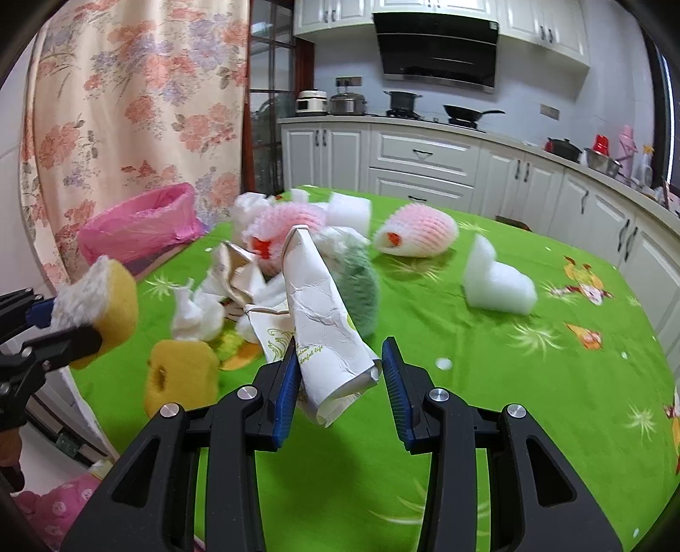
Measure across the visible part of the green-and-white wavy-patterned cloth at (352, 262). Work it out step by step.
Real span ≈ 8.8 cm
Opposite edges: (334, 226), (378, 316)
Apparent span = √((378 - 334)² + (316 - 226)²) = 100 px
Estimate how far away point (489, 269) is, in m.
0.22
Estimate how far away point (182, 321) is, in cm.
19.2
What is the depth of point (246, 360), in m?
0.20
